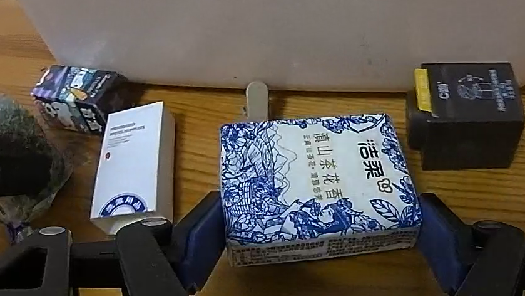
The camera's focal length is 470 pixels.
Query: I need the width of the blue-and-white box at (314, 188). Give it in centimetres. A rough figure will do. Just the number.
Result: 6
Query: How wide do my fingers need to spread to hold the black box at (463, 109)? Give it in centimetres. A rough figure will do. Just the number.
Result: 5
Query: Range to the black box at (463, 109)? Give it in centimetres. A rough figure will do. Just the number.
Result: 17
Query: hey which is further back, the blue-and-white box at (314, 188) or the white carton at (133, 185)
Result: white carton
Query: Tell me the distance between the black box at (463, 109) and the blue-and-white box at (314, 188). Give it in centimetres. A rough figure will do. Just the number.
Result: 7
